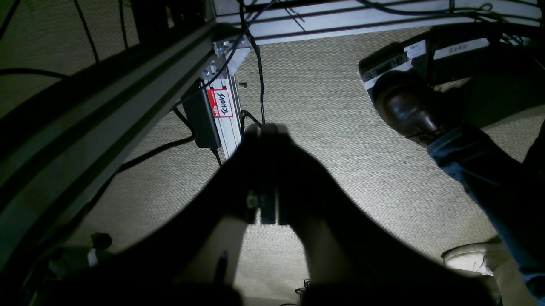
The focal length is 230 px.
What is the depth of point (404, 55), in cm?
48.7
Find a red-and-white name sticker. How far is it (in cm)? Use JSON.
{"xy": [218, 94], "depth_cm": 53.6}
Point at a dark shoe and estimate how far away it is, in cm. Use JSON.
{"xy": [407, 104], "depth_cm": 46.3}
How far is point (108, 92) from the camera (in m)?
0.18
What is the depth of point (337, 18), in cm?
42.5
